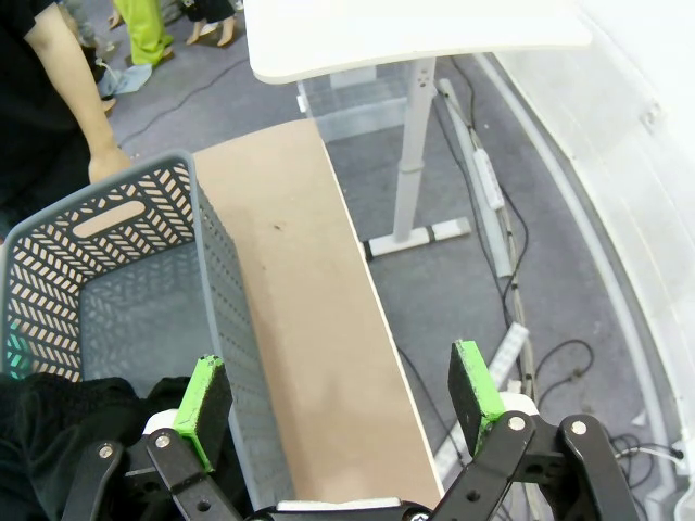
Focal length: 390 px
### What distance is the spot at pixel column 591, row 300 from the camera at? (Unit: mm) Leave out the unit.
1232

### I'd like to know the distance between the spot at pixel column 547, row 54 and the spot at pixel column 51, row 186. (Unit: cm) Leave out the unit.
164.3

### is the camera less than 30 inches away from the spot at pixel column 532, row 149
No

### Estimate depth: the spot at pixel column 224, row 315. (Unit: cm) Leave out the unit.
25.4

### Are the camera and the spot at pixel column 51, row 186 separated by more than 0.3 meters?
Yes

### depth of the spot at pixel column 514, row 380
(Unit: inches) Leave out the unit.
45.5

